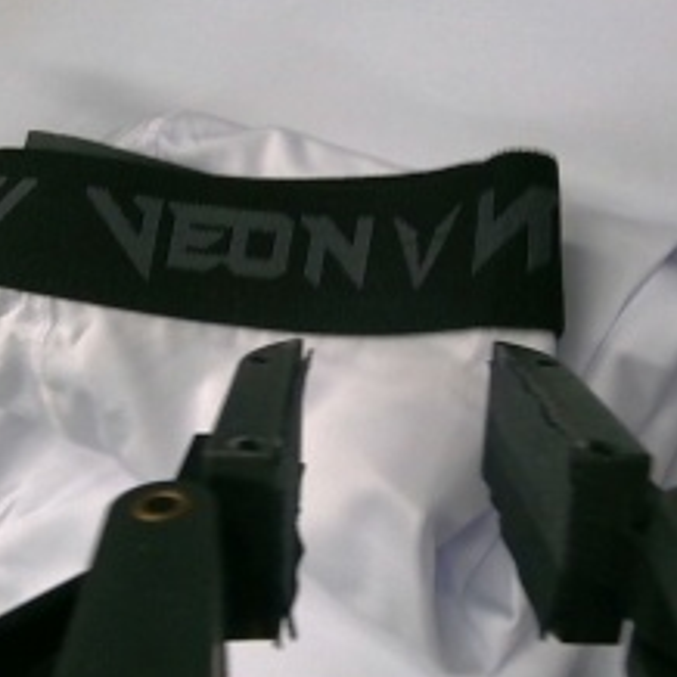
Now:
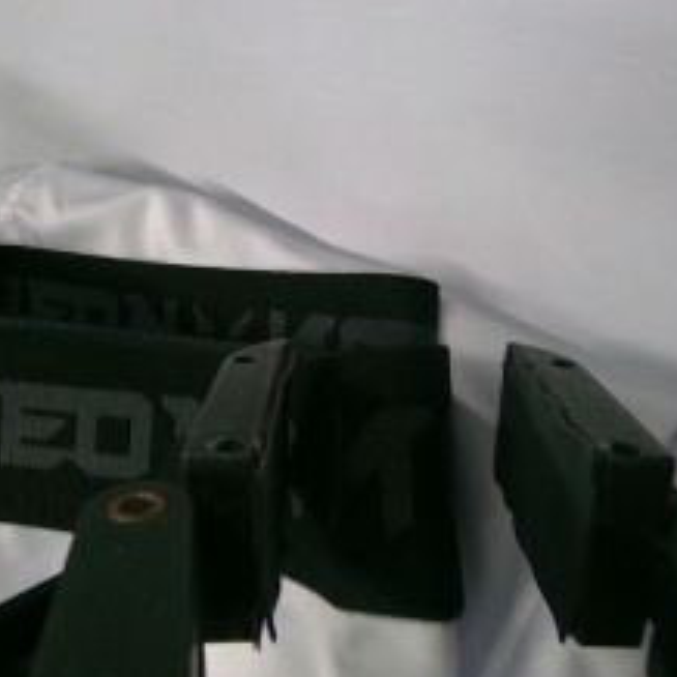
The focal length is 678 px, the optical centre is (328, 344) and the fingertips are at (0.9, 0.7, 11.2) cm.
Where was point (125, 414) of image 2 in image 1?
[272, 229]
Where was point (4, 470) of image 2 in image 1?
[169, 271]
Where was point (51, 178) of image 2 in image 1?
[185, 118]
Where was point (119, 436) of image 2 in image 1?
[265, 245]
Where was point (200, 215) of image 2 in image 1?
[313, 148]
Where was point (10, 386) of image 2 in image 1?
[184, 206]
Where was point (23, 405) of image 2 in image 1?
[191, 221]
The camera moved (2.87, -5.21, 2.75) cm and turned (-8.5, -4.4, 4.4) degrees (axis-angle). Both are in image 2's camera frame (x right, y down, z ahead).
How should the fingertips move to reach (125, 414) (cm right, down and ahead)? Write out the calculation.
Match in image 1: (272, 229)
Lens distortion: small
Corrected for the turn = (272, 229) rotated by (8.5, 4.4, -4.4) degrees = (310, 126)
Parallax in y = 126 - 414 = -288 px
Pixels from centre = 126 - 344 = -218 px
Depth = (focal length * move down - pixels from centre * move ahead) / parallax = (678 * (-5.21) - (-218) * 2.75) / (-288) = (-3532.38 - (-599.5)) / (-288) = -2932.88 / (-288) = 10.2 cm
Right of the camera = (x - centre x) * depth / focal length = (125 - 328) * 10.2 / 678 = -3.1 cm
Down from the camera = (y - centre y) * depth / focal length = (414 - 344) * 10.2 / 678 = 1.1 cm
Offset = (right, down, depth) - fingertips = (-3.1, 1.1, 10.2) - (0.9, 0.7, 11.2) = (-4.0, 0.4, -1.0) cm
Is that point where the fingertips would close? maybe
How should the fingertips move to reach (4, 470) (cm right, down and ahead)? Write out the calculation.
Match in image 1: (169, 271)
Lens distortion: small
Corrected for the turn = (169, 271) rotated by (8.5, 4.4, -4.4) degrees = (211, 180)
Parallax in y = 180 - 470 = -290 px
Pixels from centre = 180 - 344 = -164 px
Depth = (focal length * move down - pixels from centre * move ahead) / parallax = (678 * (-5.21) - (-164) * 2.75) / (-290) = (-3532.38 - (-451)) / (-290) = -3081.38 / (-290) = 10.6 cm
Right of the camera = (x - centre x) * depth / focal length = (4 - 328) * 10.6 / 678 = -5.1 cm
Down from the camera = (y - centre y) * depth / focal length = (470 - 344) * 10.6 / 678 = 2.0 cm
Offset = (right, down, depth) - fingertips = (-5.1, 2.0, 10.6) - (0.9, 0.7, 11.2) = (-6.0, 1.3, -0.6) cm
Is that point where the fingertips would close? no
